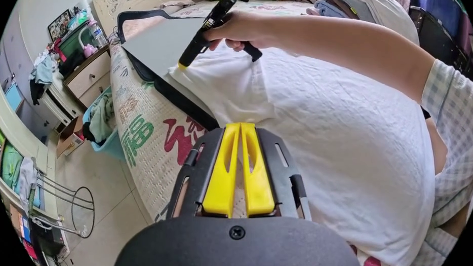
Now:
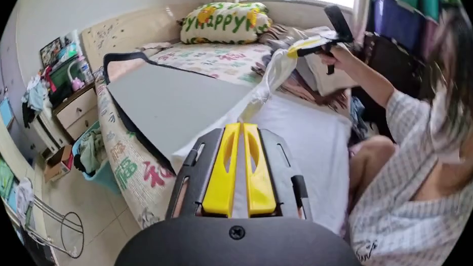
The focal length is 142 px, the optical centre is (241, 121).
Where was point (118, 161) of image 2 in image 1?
[126, 122]
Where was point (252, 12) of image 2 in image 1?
out of view
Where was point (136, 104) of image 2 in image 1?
[156, 52]
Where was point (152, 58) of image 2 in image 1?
[173, 15]
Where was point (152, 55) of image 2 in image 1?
[173, 12]
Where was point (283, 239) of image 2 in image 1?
on the gripper
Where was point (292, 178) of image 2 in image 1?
on the gripper
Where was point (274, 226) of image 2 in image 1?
on the gripper
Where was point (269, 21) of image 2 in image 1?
out of view
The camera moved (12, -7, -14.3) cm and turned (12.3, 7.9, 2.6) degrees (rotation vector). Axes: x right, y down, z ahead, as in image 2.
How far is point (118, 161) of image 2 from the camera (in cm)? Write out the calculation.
Same point in image 1: (126, 122)
Lens distortion: too large to triangulate
Depth by eye ≈ 37.4 cm
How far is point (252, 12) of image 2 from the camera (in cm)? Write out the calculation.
Same point in image 1: out of view, so can't triangulate
Depth by eye ≈ 124.7 cm
